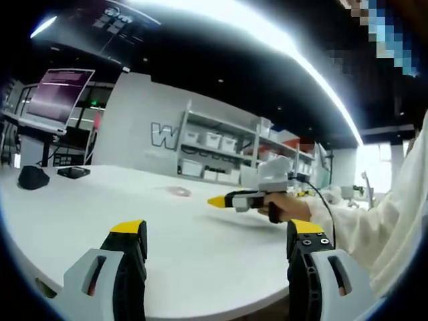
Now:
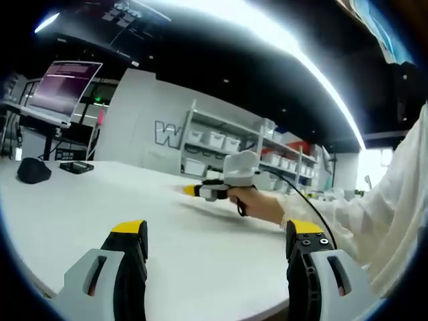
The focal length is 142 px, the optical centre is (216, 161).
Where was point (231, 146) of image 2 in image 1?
[227, 145]
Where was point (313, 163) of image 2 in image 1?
[310, 160]
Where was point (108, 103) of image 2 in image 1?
[104, 106]
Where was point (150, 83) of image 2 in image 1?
[145, 85]
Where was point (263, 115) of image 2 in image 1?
[259, 114]
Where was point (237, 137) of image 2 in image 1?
[233, 136]
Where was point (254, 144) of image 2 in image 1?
[250, 143]
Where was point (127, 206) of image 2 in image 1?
[121, 208]
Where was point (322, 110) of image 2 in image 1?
[318, 107]
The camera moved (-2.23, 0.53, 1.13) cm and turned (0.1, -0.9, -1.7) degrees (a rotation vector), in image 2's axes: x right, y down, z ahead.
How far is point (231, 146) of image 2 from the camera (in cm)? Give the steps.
Same point in image 1: (227, 145)
Lens distortion: small
Without the rotation = (227, 145) rotated by (-0.1, 0.9, 1.7) degrees = (230, 146)
Shift in x = 230 − 231 = -1 px, too small to triangulate
Depth ≈ 316.4 cm
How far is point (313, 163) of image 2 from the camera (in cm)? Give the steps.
Same point in image 1: (310, 160)
Lens distortion: too large to triangulate
Depth ≈ 472.1 cm
